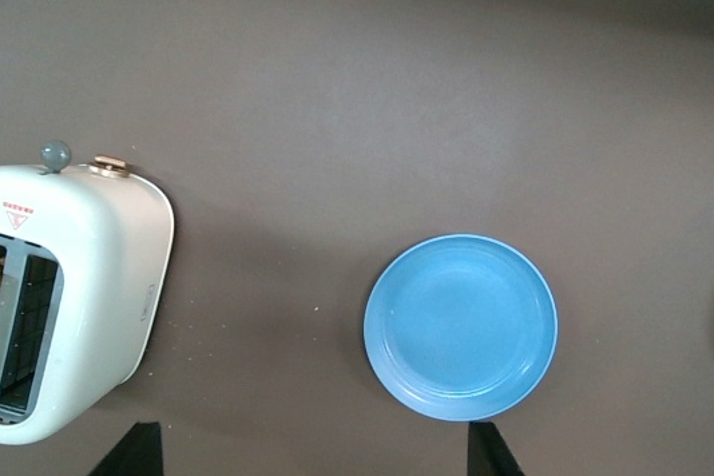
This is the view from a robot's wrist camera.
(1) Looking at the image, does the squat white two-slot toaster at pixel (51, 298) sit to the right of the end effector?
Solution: No
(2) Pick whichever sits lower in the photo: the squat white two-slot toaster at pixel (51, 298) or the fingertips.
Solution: The fingertips
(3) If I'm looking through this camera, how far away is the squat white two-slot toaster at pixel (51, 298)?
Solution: 419 millimetres
